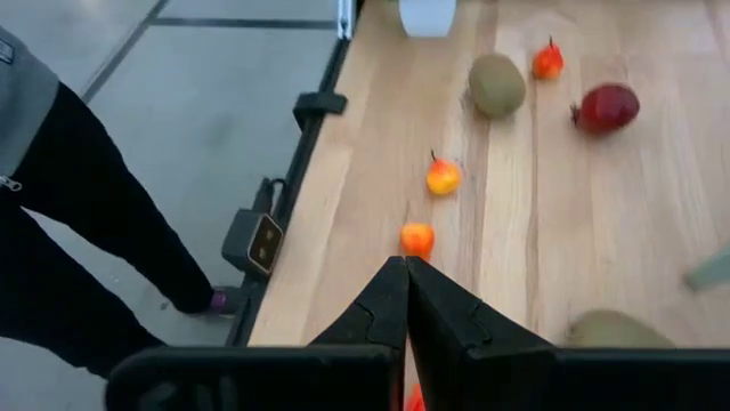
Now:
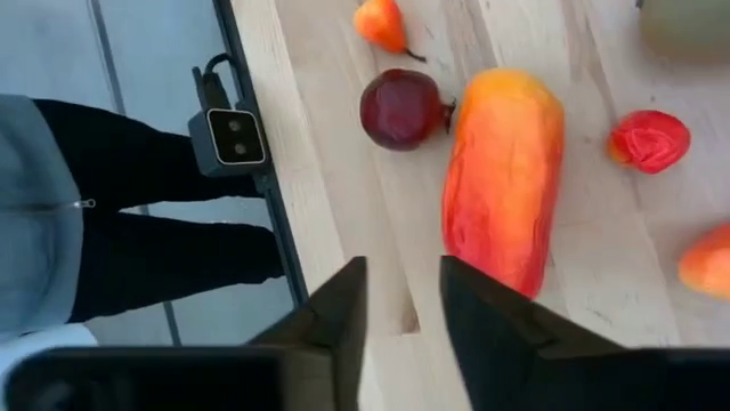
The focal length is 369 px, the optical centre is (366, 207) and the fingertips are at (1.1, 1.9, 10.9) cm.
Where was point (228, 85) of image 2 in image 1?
[274, 202]
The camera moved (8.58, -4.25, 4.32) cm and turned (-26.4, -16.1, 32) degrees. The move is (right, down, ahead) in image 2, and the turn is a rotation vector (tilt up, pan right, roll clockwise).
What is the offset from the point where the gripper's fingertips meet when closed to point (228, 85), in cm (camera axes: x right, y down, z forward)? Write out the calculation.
Same point in image 1: (274, 202)
Lens distortion: small
Corrected for the turn = (274, 202) rotated by (26.4, 16.1, -32) degrees = (335, 56)
Parallax in x = 335 - 228 = 107 px
Pixels from centre = 335 - 366 = -31 px
Depth = (focal length * move right - pixels from centre * move ahead) / parallax = (369 * 8.58 - (-31) * 4.32) / 107 = (3166.02 - (-133.92)) / 107 = 3299.94 / 107 = 30.8 cm
Right of the camera = (x - centre x) * depth / focal length = (228 - 366) * 30.8 / 369 = -11.5 cm
Down from the camera = (y - centre y) * depth / focal length = (85 - 207) * 30.8 / 369 = -10.2 cm
From the fingertips = (right, down, depth) - fingertips = (-11.5, -10.2, 30.8) - (1.1, 1.9, 10.9) = (-12.6, -12.1, 19.9) cm
Between the fingers? no
